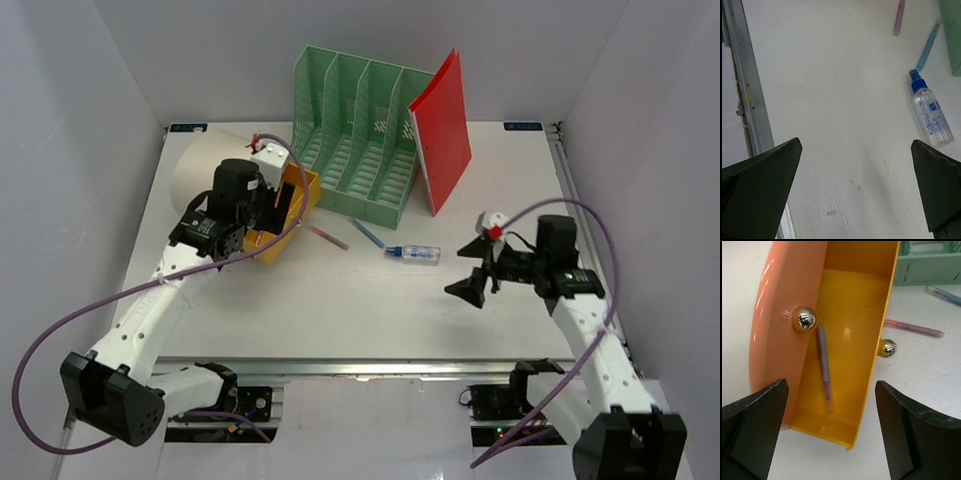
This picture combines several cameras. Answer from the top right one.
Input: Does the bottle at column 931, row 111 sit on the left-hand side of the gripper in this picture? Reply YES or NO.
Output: NO
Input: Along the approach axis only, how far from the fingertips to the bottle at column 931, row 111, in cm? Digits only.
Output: 11.5
